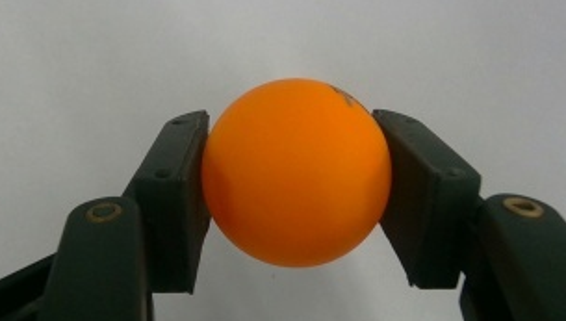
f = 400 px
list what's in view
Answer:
An orange ball, two dark gripper fingers and a plain pale grey background.
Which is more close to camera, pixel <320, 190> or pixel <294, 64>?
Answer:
pixel <320, 190>
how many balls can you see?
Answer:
There is one ball.
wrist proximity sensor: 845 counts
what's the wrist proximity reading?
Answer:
845 counts
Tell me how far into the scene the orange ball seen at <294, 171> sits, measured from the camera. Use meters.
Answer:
~0.084 metres
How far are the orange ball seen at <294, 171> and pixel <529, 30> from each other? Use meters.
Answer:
~0.152 metres
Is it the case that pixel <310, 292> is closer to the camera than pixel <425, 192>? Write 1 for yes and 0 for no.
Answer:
0
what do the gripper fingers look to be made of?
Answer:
Dark plastic, by the look of it
